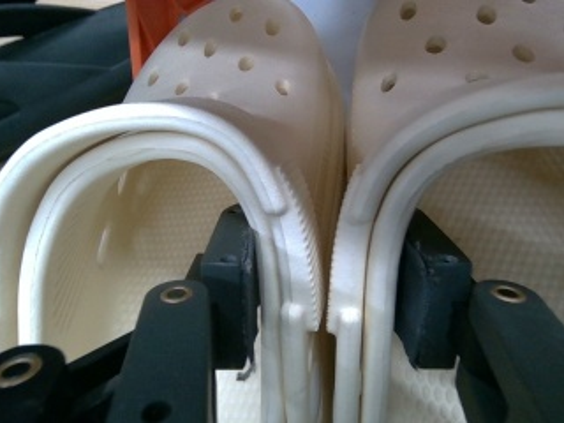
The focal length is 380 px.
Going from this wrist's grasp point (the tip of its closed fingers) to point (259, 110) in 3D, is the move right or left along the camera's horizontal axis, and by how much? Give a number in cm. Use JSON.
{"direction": "left", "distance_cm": 1.8}

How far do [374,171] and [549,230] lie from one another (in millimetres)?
79

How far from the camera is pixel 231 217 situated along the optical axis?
0.304ft

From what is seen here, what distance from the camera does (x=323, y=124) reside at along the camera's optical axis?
0.13 metres

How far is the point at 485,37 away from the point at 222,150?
85mm

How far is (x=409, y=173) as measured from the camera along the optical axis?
7.1 centimetres

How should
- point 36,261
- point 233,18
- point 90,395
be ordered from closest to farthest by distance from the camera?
point 90,395 → point 36,261 → point 233,18

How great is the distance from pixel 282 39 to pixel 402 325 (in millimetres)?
111

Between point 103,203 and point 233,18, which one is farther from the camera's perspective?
point 233,18

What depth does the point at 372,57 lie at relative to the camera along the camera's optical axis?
129 mm

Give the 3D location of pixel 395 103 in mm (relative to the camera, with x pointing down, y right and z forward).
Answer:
(-31, 32, 108)

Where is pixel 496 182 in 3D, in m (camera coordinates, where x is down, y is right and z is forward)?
(-0.009, 0.069, 0.123)

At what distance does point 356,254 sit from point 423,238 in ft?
0.05

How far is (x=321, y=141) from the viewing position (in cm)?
12.0

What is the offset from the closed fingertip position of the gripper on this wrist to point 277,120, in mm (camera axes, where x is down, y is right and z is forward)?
(-34, -12, 6)

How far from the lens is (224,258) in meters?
0.08

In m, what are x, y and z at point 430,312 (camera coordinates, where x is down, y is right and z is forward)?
(0.019, 0.028, 0.072)

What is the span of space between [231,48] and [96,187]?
7.5cm

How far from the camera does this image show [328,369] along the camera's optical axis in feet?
0.30

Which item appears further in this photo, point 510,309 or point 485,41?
point 485,41

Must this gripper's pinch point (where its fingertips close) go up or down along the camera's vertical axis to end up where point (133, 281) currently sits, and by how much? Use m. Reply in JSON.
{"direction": "down", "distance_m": 0.021}

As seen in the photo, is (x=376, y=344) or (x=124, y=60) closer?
(x=376, y=344)

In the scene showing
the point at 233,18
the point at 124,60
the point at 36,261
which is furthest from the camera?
the point at 124,60

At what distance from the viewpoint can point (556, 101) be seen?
61mm

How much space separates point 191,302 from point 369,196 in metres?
0.04

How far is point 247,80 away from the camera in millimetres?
130

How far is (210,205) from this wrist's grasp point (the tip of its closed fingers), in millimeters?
55
